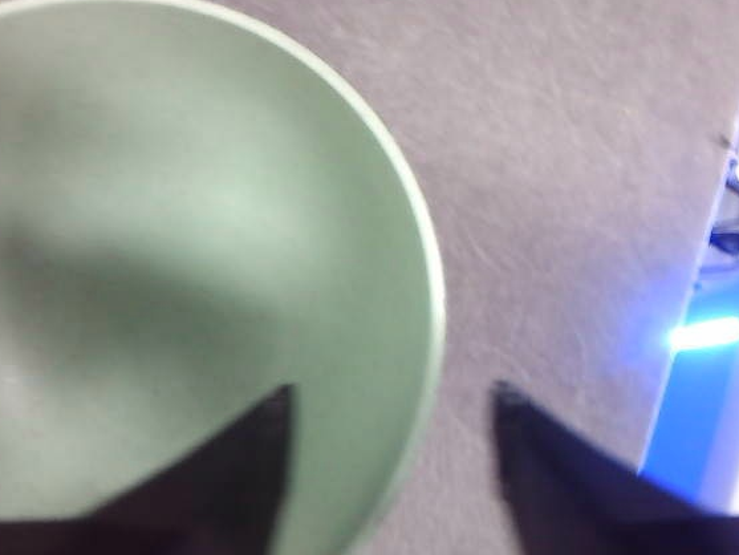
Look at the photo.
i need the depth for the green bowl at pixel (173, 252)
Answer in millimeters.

221

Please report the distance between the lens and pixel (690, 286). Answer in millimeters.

260

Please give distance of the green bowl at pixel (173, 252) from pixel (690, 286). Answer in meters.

0.216

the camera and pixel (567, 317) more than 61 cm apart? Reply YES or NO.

NO

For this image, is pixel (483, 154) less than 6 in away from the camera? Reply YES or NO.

NO

